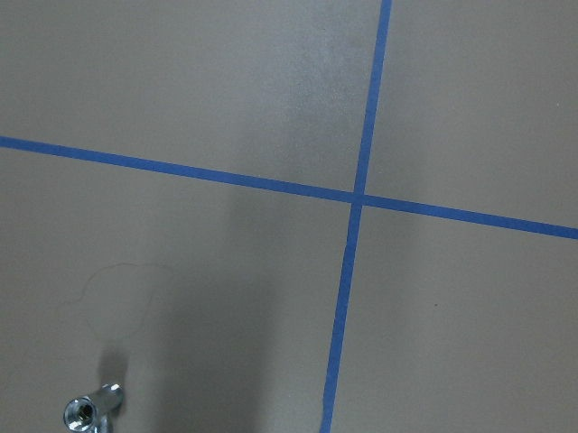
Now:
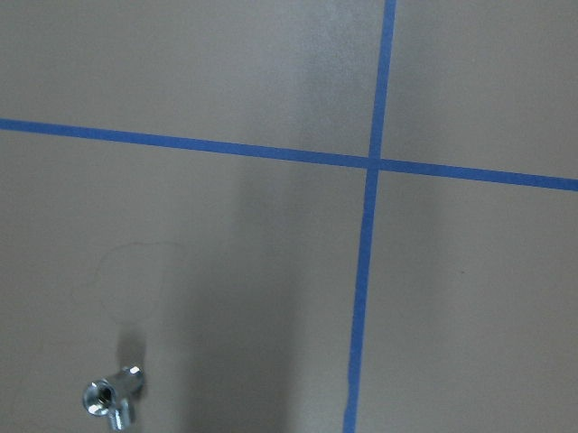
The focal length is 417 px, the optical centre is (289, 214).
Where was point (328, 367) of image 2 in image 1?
[305, 392]
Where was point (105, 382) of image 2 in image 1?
[86, 399]
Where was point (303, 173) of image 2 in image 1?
[291, 204]
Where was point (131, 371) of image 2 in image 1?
[111, 388]
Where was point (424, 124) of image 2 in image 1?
[405, 164]
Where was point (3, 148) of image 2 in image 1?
out of view
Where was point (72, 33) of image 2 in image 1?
[77, 57]
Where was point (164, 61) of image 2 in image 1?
[165, 90]
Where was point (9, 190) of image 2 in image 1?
[3, 204]
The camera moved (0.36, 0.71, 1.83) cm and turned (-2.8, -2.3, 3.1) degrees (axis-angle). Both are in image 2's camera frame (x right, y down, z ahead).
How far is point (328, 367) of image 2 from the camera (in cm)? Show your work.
Match in image 1: (305, 392)
Lens distortion: small
With the camera's turn undone = (305, 392) rotated by (2.8, 2.3, -3.1) degrees = (330, 367)
Shift in x = 330 − 328 = 2 px, too small to triangulate
Estimated depth ≈ 34.5 cm
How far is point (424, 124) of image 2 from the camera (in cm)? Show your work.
Match in image 1: (405, 164)
Lens distortion: small
With the camera's turn undone = (405, 164) rotated by (2.8, 2.3, -3.1) degrees = (421, 136)
Shift in y = 136 − 124 = 12 px
Pixels from centre = 136 − 214 = -78 px
Depth = (focal length × move down − pixels from centre × move ahead) / shift = (417 × 0.71 − (-78) × 1.83) / 12 = (296.07 − (-142.74)) / 12 = 438.81 / 12 = 36.6 cm
